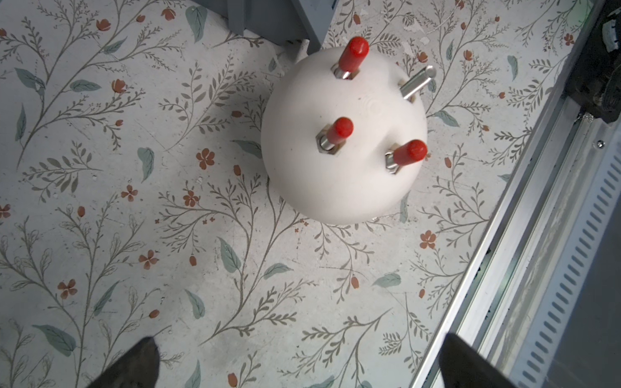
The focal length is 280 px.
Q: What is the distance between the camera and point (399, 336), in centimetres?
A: 27.7cm, roughly.
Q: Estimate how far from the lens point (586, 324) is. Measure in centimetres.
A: Looks like 32.7cm.
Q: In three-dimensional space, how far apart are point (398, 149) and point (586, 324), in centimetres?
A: approx 34.5cm
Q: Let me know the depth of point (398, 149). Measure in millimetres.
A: The depth is 154mm.
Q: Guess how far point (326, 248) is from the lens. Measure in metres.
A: Maybe 0.268m.
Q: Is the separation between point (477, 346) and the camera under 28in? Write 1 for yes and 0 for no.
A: 1
